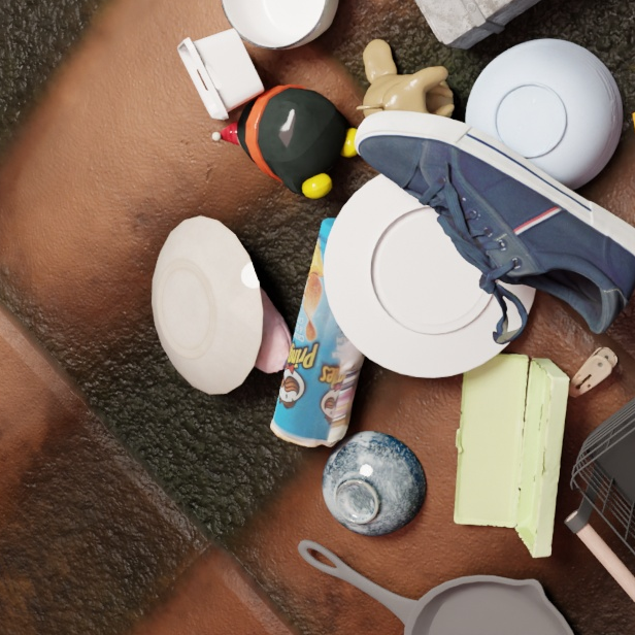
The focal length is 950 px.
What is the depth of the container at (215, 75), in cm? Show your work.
Endpoints: (187, 38), (228, 118)
Real size ≈ 8.9 cm
Size in pixels = sqrt((228 - 187)^2 + (118 - 38)^2) = 90 px
Depth = focal length * real size / size in pixels = 950 * 8.9 / 90 = 93.9 cm
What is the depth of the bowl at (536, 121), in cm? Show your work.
Endpoints: (483, 68), (615, 151)
Real size ≈ 14.3 cm
Size in pixels = sqrt((615 - 483)^2 + (151 - 68)^2) = 156 px
Depth = focal length * real size / size in pixels = 950 * 14.3 / 156 = 87.1 cm
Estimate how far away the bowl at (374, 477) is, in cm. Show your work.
Endpoints: (374, 431), (374, 536)
Real size ≈ 11.1 cm
Size in pixels = 536 - 431 = 105 px
Depth = focal length * real size / size in pixels = 950 * 11.1 / 105 = 100.4 cm
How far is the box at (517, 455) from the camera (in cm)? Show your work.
Endpoints: (553, 362), (532, 557)
Real size ≈ 19.6 cm
Size in pixels = sqrt((553 - 532)^2 + (557 - 362)^2) = 196 px
Depth = focal length * real size / size in pixels = 950 * 19.6 / 196 = 95.0 cm
